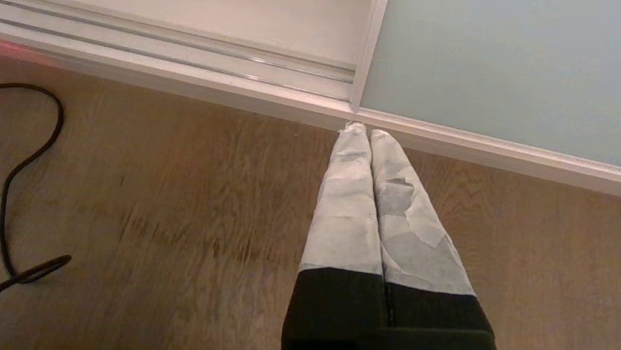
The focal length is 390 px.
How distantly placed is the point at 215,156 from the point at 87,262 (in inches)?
11.39

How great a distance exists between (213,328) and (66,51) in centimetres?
60.4

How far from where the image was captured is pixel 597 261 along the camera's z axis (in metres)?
0.73

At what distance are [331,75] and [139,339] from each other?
581mm

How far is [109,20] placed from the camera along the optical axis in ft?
2.58

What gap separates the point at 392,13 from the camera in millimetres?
492

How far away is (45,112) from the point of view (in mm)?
797

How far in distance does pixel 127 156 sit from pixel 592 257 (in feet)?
3.06

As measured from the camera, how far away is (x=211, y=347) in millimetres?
667

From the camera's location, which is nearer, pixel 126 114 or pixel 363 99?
pixel 363 99

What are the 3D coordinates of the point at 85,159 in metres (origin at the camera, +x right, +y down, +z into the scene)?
(-0.433, -0.030, 0.770)

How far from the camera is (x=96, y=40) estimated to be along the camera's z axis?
30.45 inches

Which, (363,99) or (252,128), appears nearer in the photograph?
(363,99)

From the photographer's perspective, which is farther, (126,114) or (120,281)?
(126,114)

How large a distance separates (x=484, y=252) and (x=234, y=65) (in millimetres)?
606

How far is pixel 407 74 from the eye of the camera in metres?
0.60

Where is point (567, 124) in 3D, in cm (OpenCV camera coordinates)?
(43.5, -8.6, 62.6)

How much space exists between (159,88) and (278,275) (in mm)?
456

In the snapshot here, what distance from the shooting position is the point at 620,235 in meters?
0.75

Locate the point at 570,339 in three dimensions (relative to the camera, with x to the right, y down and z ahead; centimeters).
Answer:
(47.1, 29.7, 68.1)

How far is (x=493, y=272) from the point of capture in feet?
2.36
